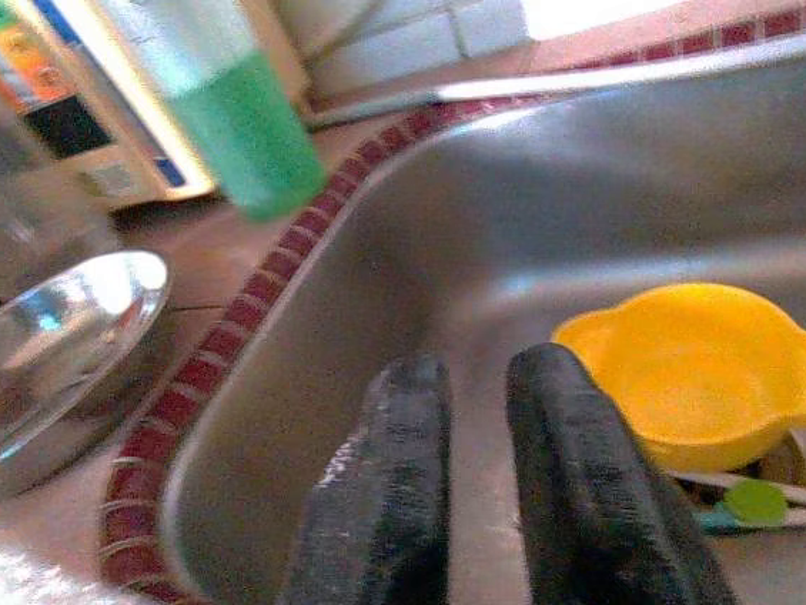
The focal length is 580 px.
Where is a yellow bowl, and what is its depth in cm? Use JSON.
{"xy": [712, 371], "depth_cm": 31.3}
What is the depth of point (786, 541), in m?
0.271
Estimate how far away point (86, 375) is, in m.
0.284
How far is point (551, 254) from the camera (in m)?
0.403
